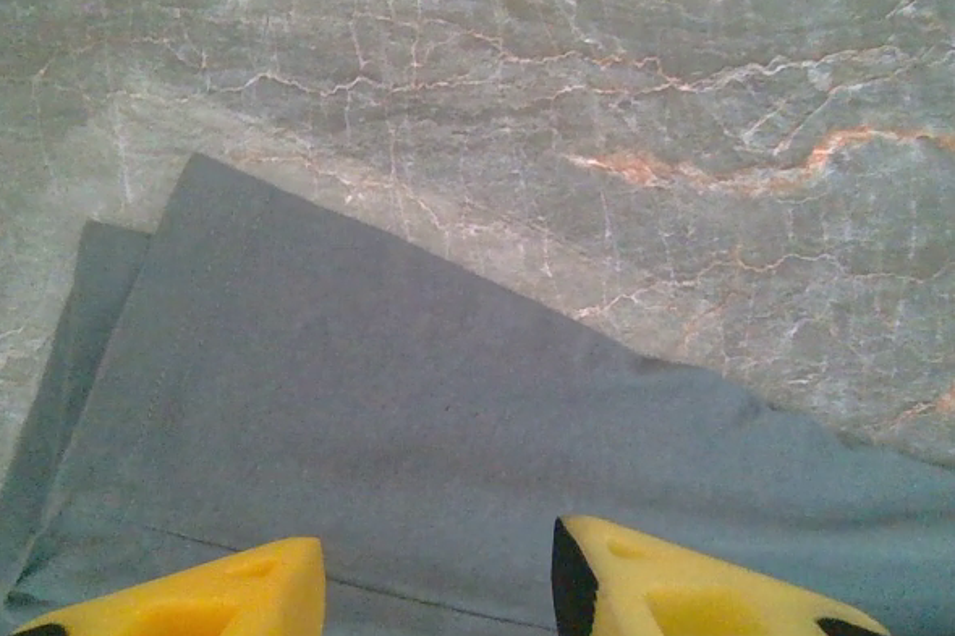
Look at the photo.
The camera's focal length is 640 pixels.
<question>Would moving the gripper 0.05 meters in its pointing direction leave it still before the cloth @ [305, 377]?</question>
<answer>yes</answer>
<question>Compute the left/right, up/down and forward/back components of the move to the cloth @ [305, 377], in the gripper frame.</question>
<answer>It's 39 millimeters to the left, 25 millimeters down and 90 millimeters forward in the gripper's frame.</answer>
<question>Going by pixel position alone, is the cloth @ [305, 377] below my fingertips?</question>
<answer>No.</answer>
